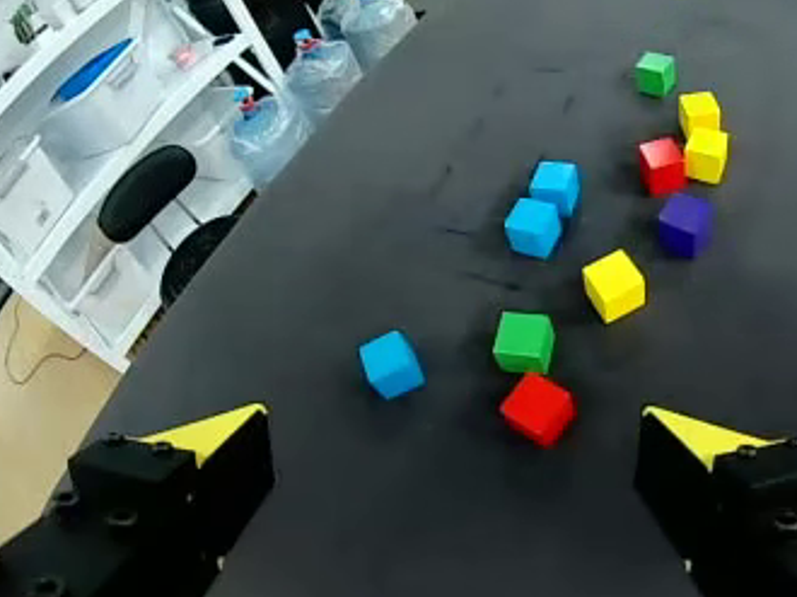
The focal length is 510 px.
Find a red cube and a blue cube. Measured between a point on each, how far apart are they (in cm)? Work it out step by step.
Red cube: pixel (537, 409), depth ≈ 27.1 cm
Blue cube: pixel (392, 368), depth ≈ 31.9 cm
Offset in the image plane ≈ 8.7 cm
Depth offset = 31.9 - 27.1 = 4.8 cm
Distance = sqrt(offset in the image plane^2 + depth offset^2) = sqrt(8.7^2 + 4.8^2) = 9.9 cm
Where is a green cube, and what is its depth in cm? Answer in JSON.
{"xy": [527, 337], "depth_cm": 30.6}
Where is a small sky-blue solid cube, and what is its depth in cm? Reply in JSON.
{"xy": [554, 182], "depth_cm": 38.1}
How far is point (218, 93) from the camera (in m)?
1.66
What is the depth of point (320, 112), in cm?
171.4
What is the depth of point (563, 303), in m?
0.35
